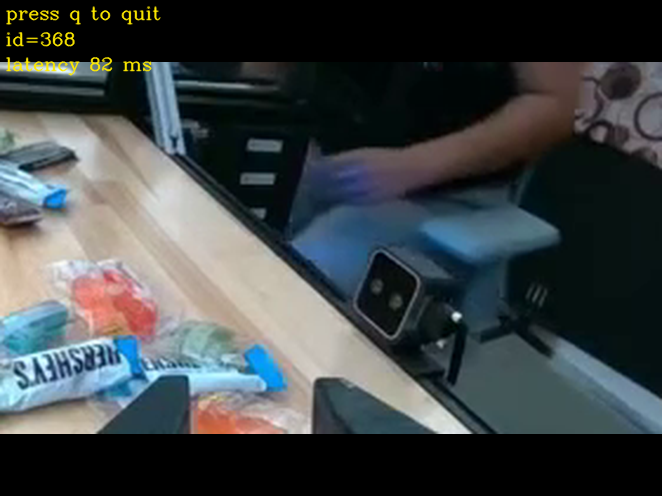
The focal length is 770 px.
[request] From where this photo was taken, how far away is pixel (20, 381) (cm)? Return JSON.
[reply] {"answer_cm": 32.0}
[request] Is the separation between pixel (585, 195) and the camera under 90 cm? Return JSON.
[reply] {"answer": false}
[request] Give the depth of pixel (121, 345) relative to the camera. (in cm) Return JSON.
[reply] {"answer_cm": 36.2}
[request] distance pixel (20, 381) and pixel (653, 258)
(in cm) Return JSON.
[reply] {"answer_cm": 186.6}
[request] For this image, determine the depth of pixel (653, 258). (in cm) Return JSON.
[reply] {"answer_cm": 196.5}
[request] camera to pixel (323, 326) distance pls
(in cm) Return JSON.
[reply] {"answer_cm": 47.4}
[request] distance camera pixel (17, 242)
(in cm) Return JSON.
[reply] {"answer_cm": 46.3}
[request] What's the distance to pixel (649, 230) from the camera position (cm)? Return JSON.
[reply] {"answer_cm": 197.3}
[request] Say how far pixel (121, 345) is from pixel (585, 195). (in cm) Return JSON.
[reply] {"answer_cm": 190.8}
